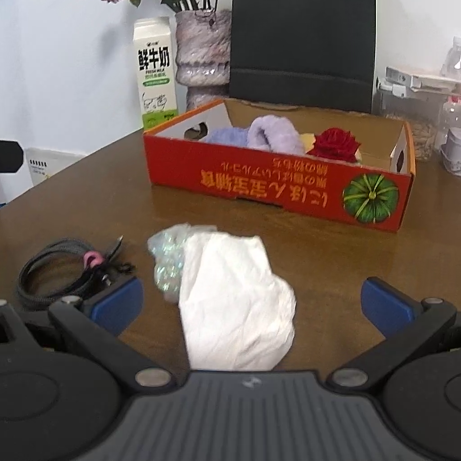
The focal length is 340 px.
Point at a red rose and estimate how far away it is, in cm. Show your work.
Location: (336, 144)
Opposite edges: (314, 140), (358, 148)
Size in the image = √((358 − 314)² + (148 − 140)²) = 45 px
Real size ≈ 5.1 cm
Distance from the camera = focal length × real size / size in the image = 340 × 5.1 / 45 = 38.5 cm
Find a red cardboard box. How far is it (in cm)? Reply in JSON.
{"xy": [279, 187], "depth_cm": 36.2}
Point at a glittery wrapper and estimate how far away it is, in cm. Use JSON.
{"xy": [167, 259], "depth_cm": 23.6}
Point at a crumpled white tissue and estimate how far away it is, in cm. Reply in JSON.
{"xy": [237, 304], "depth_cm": 20.9}
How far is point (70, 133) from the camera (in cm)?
95.4
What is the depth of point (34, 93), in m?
0.944
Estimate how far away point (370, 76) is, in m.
0.478
